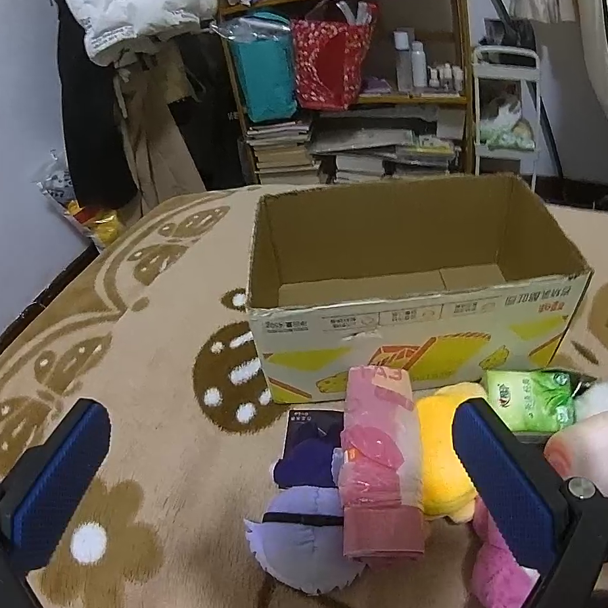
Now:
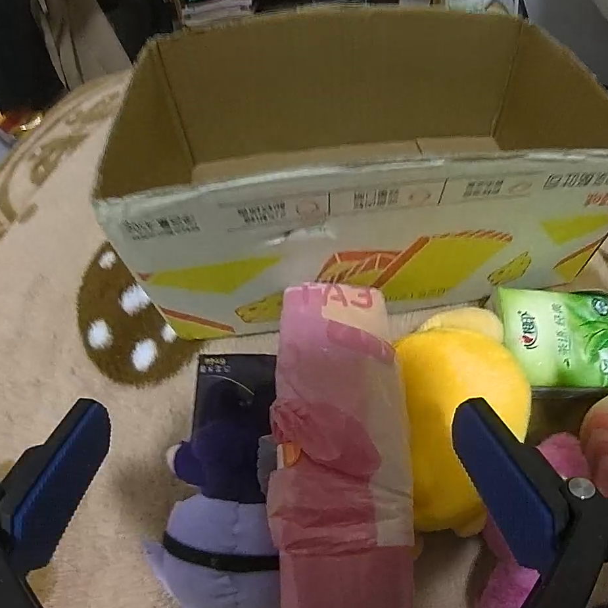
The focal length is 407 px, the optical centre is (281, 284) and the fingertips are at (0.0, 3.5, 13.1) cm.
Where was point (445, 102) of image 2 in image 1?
[460, 242]
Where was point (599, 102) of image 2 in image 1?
[559, 238]
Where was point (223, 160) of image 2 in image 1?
[303, 282]
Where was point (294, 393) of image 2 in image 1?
[356, 423]
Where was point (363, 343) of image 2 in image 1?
[396, 399]
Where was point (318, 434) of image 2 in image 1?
[369, 444]
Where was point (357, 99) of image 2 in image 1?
[398, 242]
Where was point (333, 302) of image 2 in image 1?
[378, 376]
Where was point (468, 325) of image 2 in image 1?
[463, 392]
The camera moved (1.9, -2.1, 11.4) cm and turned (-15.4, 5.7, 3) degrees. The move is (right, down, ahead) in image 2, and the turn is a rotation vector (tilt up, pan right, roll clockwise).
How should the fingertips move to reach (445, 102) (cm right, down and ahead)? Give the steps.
Same point in image 1: (460, 242)
Lens distortion: too large to triangulate
Estimated depth ≈ 25.1 cm
Right of the camera ≈ 11.7 cm
Down from the camera ≈ -13.0 cm
From the fingertips = (right, down, depth) − fingertips = (11.7, -13.0, 25.1) − (0.0, 3.5, 13.1) = (11.7, -16.5, 12.0) cm
Is that point where the fingertips would close? no
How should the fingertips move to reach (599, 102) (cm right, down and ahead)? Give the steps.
Same point in image 1: (559, 238)
Lens distortion: too large to triangulate
Estimated depth ≈ 14.8 cm
Right of the camera ≈ 16.7 cm
Down from the camera ≈ -9.6 cm
From the fingertips = (right, down, depth) − fingertips = (16.7, -9.6, 14.8) − (0.0, 3.5, 13.1) = (16.7, -13.1, 1.7) cm
Is that point where the fingertips would close? no
